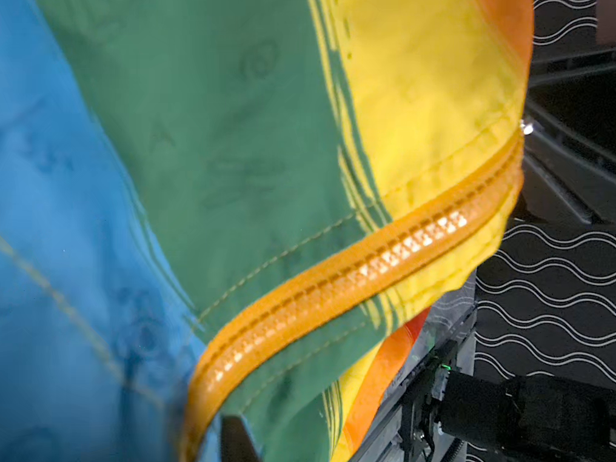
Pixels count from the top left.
* **the spot at pixel (464, 410) camera distance:** 0.483 m.
* **the spot at pixel (364, 34) depth estimate:** 0.111 m.
* **the spot at pixel (590, 275) depth value:** 0.713 m.
